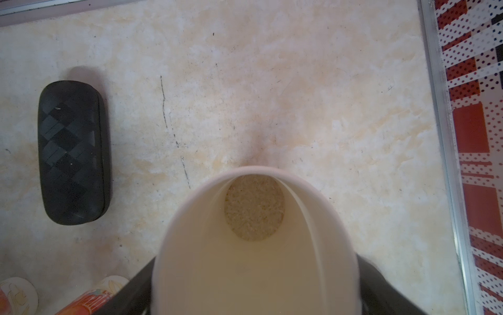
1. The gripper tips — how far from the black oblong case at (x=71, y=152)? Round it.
Around 25 centimetres.
